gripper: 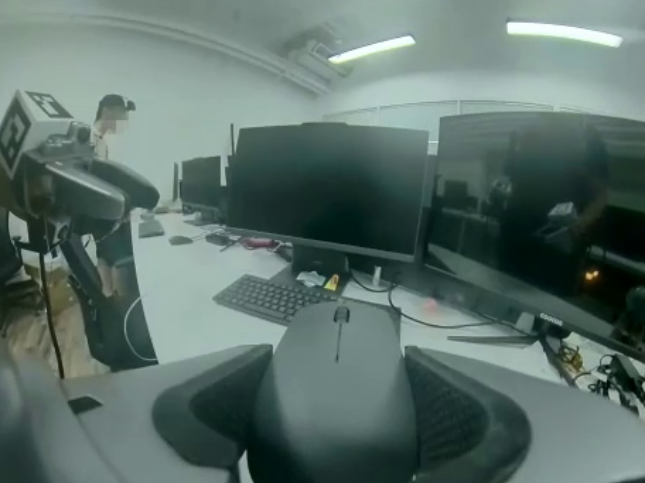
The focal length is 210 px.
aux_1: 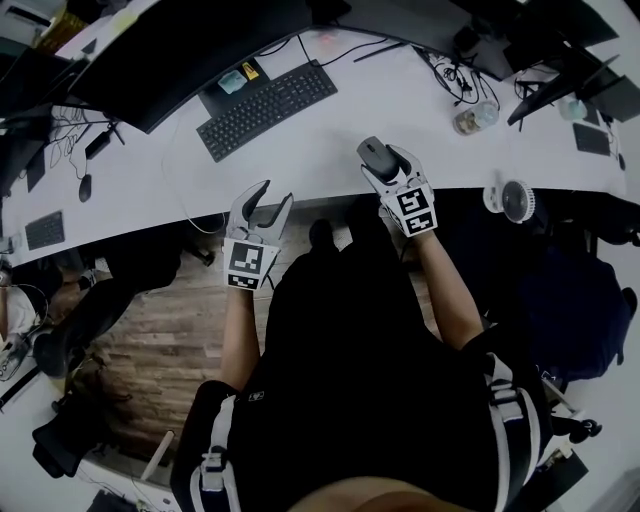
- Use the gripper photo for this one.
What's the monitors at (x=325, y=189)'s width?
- 13.1 inches
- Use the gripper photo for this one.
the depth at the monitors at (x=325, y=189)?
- 20.9 inches
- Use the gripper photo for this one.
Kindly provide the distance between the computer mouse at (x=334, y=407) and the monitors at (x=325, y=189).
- 19.7 inches
